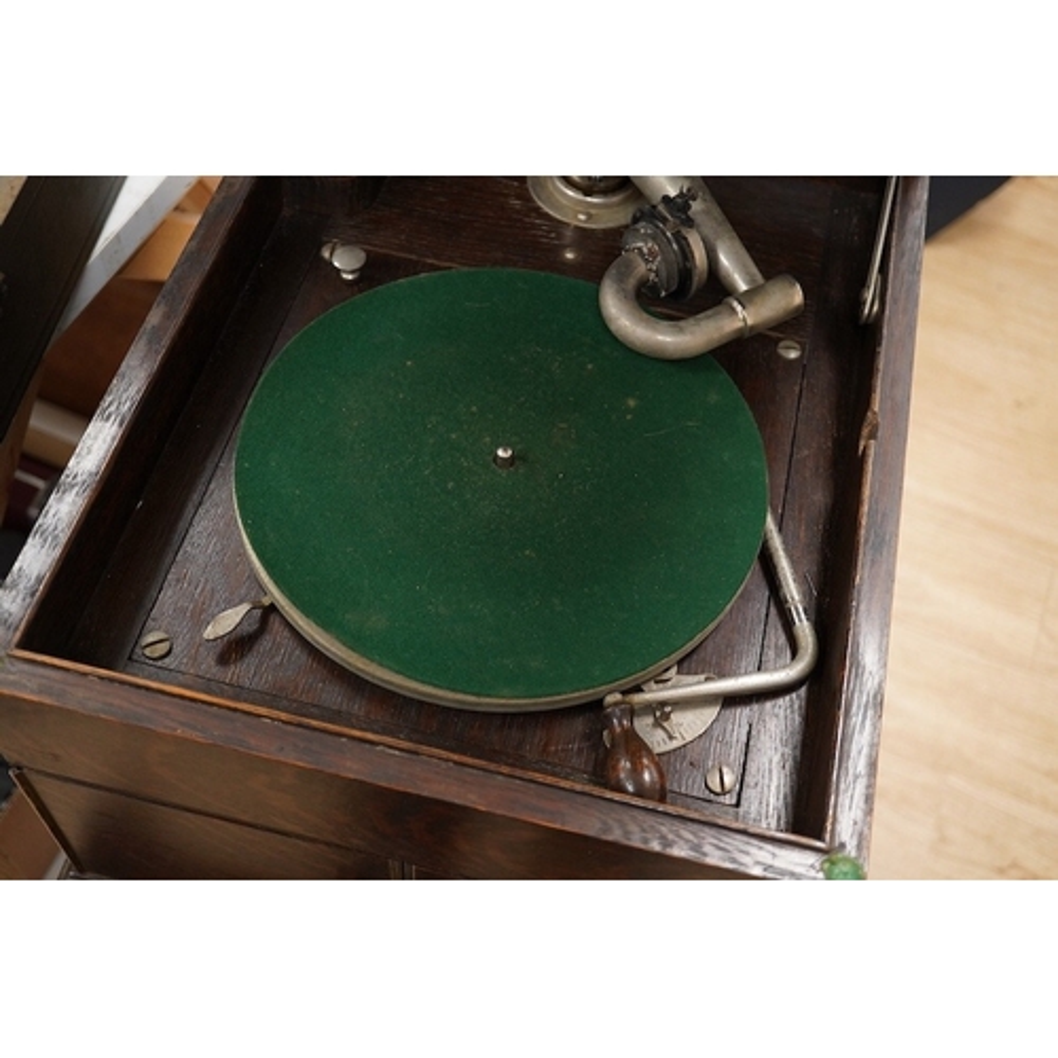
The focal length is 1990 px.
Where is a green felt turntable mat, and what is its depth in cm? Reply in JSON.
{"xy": [481, 527], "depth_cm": 109.7}
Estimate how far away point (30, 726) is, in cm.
102.5
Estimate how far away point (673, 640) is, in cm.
106.1
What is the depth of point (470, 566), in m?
1.082
